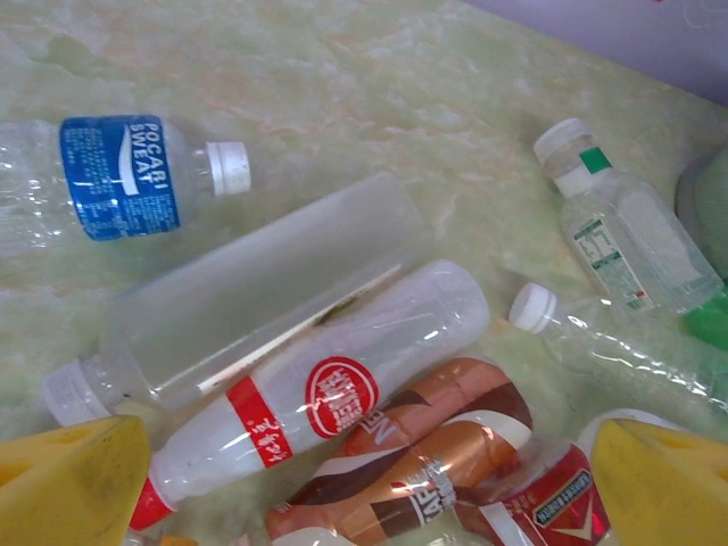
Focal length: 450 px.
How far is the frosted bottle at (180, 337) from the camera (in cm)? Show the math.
True span ≈ 20.2 cm
Edges: (49, 403), (421, 217)
Span in the image = √((421 - 49)² + (403 - 217)²) = 416 px
Depth = focal length · true span / span in the image = 450 · 20.2 / 416 = 21.9 cm
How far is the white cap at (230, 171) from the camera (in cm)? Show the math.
True span ≈ 2.9 cm
Edges: (225, 142), (234, 193)
Span in the image = √((234 - 225)² + (193 - 142)²) = 52 px
Depth = focal length · true span / span in the image = 450 · 2.9 / 52 = 25.1 cm
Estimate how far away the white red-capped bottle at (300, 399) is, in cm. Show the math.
True span ≈ 4.7 cm
Edges: (272, 358), (327, 438)
Span in the image = √((327 - 272)² + (438 - 358)²) = 97 px
Depth = focal length · true span / span in the image = 450 · 4.7 / 97 = 21.8 cm
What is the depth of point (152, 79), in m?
0.307
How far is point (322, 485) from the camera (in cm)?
20.9
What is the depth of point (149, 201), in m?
0.223
